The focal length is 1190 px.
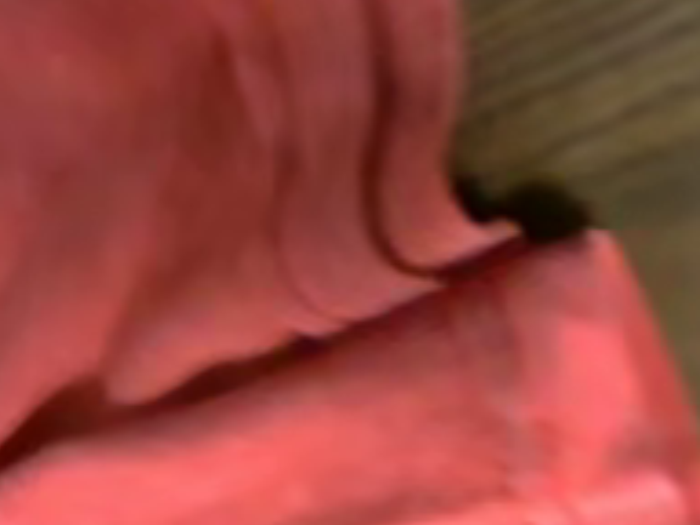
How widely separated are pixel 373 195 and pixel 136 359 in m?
0.041

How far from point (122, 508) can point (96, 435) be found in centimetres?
1.1

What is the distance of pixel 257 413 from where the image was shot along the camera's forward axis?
157mm

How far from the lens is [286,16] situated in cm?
14.1

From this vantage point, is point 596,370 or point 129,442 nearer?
point 596,370

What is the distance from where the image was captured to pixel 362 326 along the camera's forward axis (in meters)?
0.149

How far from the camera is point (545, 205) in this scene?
0.138 m

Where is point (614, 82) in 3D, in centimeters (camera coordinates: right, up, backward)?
(3.0, 2.0, -13.2)

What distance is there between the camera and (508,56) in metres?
0.135

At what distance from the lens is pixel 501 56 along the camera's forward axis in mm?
135

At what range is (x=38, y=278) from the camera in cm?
16.2

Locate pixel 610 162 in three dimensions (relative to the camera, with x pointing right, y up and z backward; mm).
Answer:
(30, 11, -134)

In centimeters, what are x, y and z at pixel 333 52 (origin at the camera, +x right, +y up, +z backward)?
(-0.1, 2.4, -14.0)

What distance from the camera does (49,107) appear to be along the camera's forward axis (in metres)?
0.154

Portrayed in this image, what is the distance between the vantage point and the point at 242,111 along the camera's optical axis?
0.146 meters

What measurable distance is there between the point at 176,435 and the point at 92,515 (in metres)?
0.019

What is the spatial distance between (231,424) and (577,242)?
53 mm

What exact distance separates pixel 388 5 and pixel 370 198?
0.023 metres

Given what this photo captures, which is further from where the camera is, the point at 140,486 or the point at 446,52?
the point at 140,486

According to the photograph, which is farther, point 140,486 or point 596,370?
point 140,486

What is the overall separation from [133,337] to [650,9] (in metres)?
0.078
